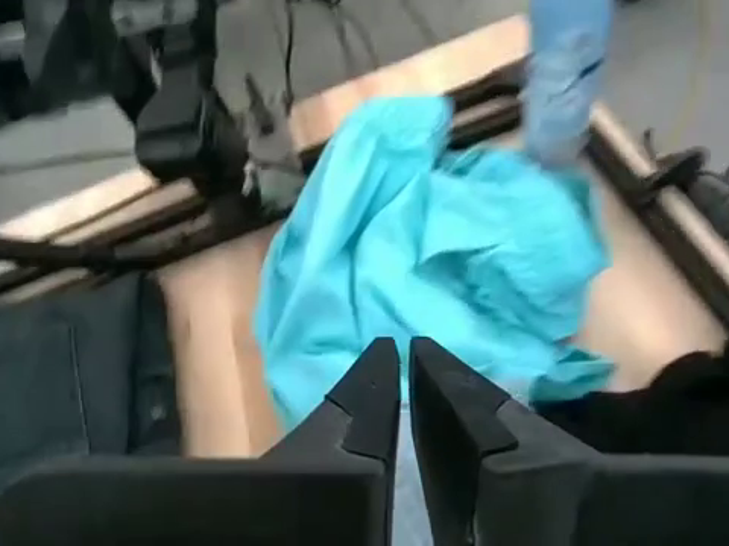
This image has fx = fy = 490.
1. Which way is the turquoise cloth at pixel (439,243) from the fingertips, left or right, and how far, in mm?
right: 54 mm
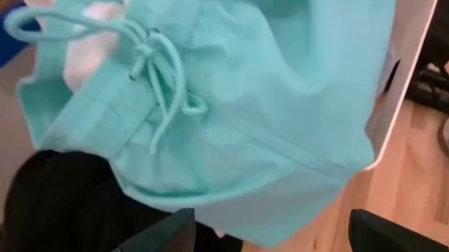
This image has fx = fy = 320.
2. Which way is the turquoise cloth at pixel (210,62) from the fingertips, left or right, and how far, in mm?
left: 37 mm
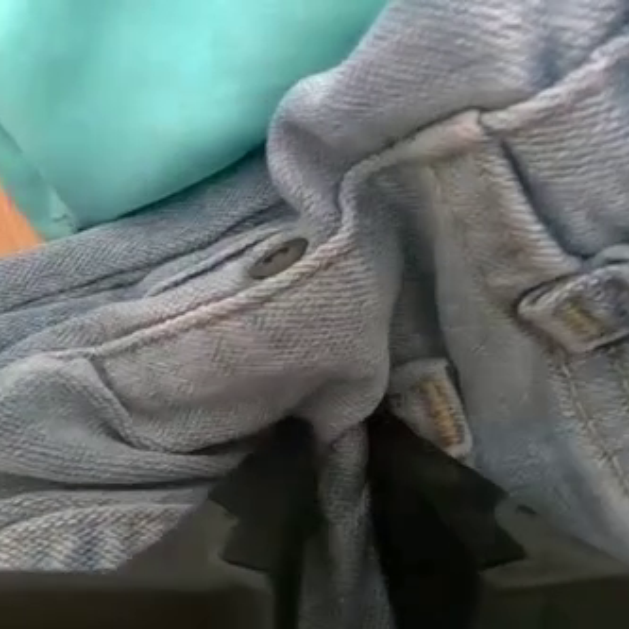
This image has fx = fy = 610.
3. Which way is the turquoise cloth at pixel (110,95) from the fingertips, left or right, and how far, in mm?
left: 36 mm
